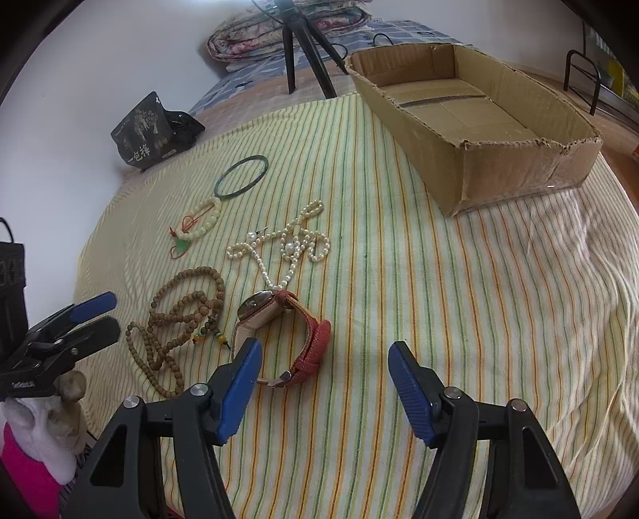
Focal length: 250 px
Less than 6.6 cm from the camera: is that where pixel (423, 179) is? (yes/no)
no
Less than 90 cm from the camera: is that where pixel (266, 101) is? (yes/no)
yes
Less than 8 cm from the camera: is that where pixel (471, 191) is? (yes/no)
no
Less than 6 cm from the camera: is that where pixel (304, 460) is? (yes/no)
no
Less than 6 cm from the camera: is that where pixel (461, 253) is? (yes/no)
no
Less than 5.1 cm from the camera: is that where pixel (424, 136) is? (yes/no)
no
